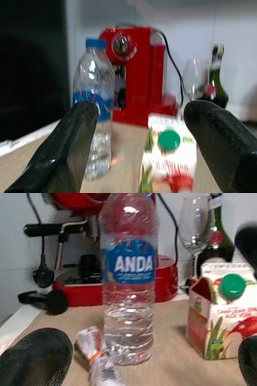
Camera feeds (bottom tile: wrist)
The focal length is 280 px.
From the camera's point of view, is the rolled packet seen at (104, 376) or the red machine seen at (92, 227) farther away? red machine
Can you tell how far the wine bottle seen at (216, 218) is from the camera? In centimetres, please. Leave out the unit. 65.2
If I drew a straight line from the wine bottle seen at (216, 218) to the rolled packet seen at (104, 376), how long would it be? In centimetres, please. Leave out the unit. 51.0
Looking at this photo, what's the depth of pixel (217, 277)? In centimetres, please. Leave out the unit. 33.0
